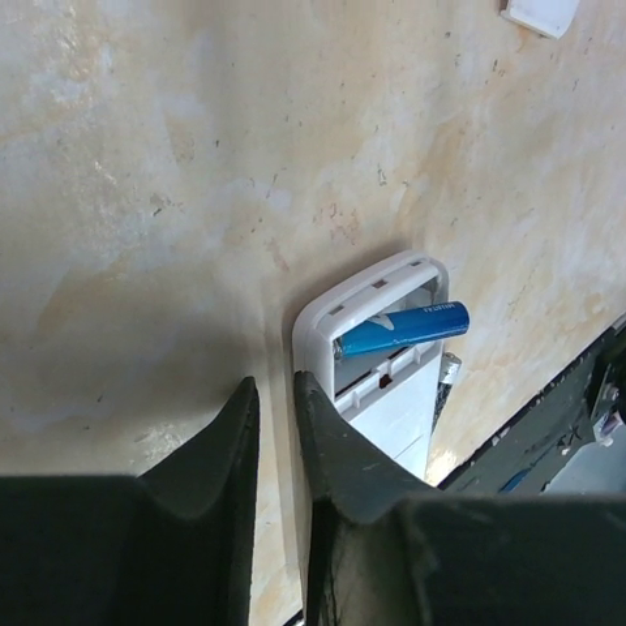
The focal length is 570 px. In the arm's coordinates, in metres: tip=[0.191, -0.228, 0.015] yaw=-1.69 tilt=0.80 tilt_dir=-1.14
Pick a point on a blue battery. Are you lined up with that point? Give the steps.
Blue battery: pixel (408, 326)
Going straight down, the gripper lands at: (262, 376)
Offset right in the image ≈ 0.037 m
Offset up in the image ≈ 0.009 m
Image right, in the arm's axes = (cos(yaw), sin(yaw)) = (cos(-1.69), sin(-1.69)) = (-0.119, -0.993)
Image up, in the arm's axes = (-sin(yaw), cos(yaw)) = (0.993, -0.119)
Move = offset right × image right + offset up × image up = 0.037 × (-0.119, -0.993) + 0.009 × (0.993, -0.119) = (0.005, -0.038) m
Goal = tip + move = (0.191, -0.228) + (0.005, -0.038) = (0.196, -0.266) m
Length of the move = √(0.005² + (-0.038)²) = 0.038 m
Lined up (within 0.02 m)? 0.038 ≥ 0.02, so no
